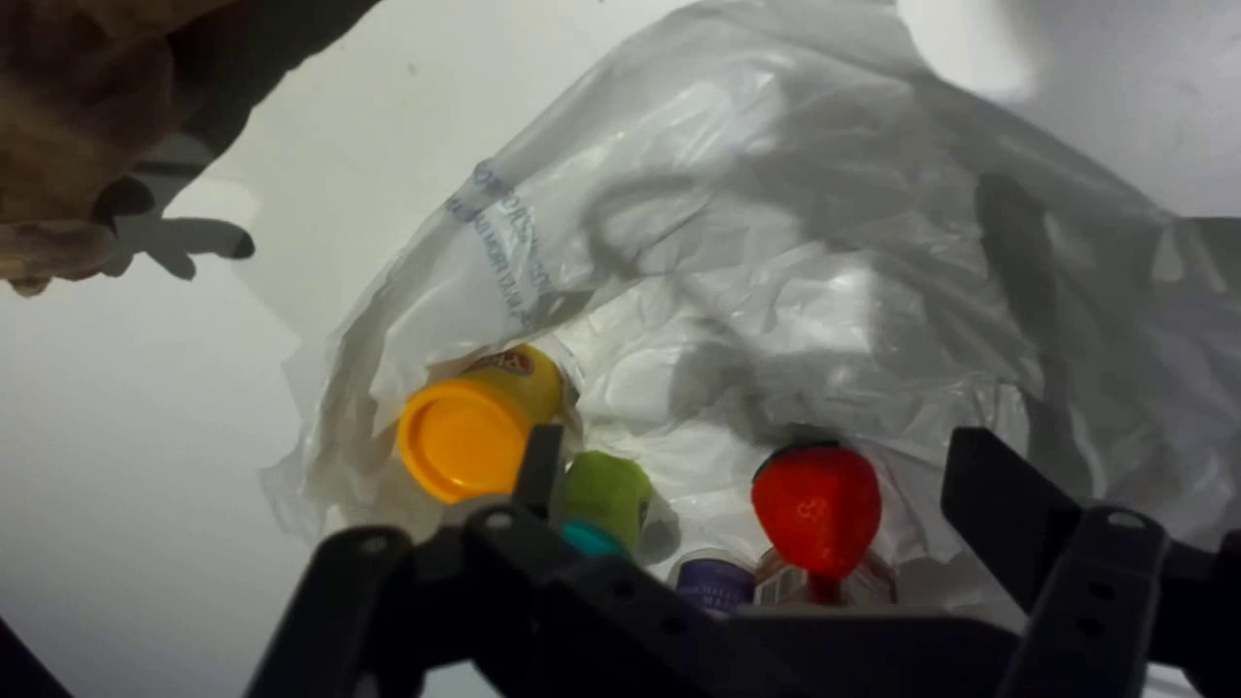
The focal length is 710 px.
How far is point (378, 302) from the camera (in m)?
0.22
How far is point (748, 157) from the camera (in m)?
0.20
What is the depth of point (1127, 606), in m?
0.09
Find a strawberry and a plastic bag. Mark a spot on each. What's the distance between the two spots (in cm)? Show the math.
Strawberry: at (816, 500), depth ≈ 24.0 cm
Plastic bag: at (811, 255), depth ≈ 23.2 cm
Gap in the image plane ≈ 8.2 cm
Depth gap = 24.0 - 23.2 = 0.8 cm
Distance = √(gap in the image plane² + depth gap²) = √(8.2² + 0.8²) = 8.2 cm
